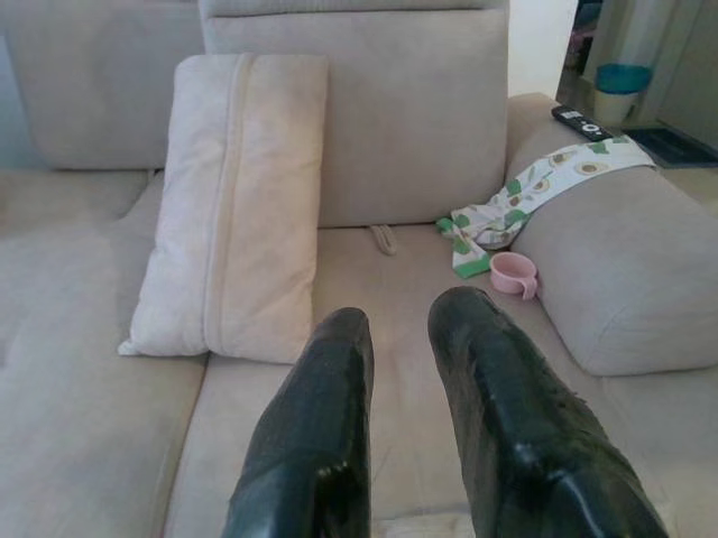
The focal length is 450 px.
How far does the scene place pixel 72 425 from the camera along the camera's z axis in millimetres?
577

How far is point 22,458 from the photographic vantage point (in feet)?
1.776

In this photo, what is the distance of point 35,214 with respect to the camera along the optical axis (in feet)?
3.336

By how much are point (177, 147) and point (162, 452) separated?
45.5 centimetres

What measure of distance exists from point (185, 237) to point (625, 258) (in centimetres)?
61.7

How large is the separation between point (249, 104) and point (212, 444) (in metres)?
0.504

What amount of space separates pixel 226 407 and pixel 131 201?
2.256 ft

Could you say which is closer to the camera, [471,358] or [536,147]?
[471,358]

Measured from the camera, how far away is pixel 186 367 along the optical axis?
0.671 m

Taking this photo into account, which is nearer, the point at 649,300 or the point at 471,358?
the point at 471,358

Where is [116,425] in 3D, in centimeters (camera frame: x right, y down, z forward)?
(-31.0, 19.3, 58.1)

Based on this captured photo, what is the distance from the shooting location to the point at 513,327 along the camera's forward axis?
0.260 ft

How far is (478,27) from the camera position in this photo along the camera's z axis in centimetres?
84.7

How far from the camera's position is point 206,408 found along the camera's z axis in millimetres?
620

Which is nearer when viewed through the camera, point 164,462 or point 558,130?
point 164,462

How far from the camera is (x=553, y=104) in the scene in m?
0.993

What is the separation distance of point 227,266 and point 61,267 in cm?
43.4

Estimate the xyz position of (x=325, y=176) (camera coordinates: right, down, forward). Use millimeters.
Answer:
(-62, -193, 892)

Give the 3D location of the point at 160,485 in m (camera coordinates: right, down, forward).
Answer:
(-0.232, 0.249, 0.534)

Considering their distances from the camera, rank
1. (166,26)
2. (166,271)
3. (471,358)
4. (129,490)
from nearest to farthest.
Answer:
(471,358) < (129,490) < (166,271) < (166,26)

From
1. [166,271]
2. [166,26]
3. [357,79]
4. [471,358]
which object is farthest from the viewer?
[166,26]

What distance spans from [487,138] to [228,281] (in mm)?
584

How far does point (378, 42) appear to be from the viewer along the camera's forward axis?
837mm
